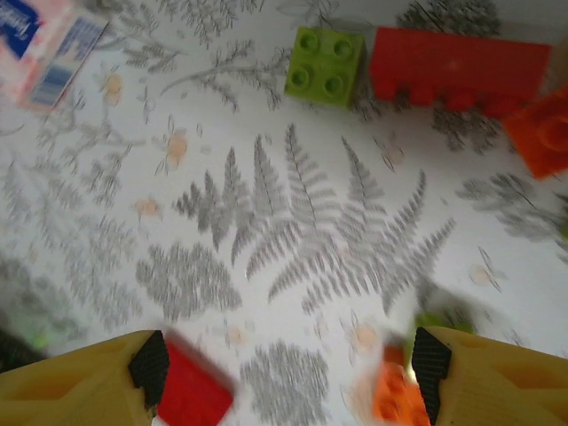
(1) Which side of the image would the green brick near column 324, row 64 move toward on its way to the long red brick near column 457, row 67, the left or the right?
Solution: right
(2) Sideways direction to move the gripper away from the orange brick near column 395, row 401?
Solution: left
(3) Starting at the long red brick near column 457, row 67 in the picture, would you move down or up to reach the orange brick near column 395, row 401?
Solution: down
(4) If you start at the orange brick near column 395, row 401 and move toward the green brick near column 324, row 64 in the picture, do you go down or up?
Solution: up
